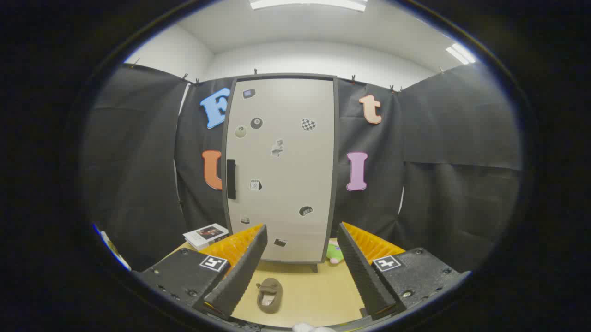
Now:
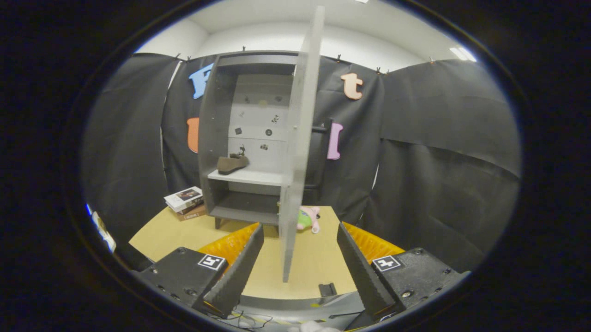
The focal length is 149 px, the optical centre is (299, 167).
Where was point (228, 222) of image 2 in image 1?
hidden
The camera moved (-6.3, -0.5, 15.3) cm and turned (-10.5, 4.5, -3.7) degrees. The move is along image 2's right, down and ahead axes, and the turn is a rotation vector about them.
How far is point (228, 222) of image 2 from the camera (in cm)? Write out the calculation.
In image 1: hidden, so can't triangulate
Estimated depth ~ 34.8 cm
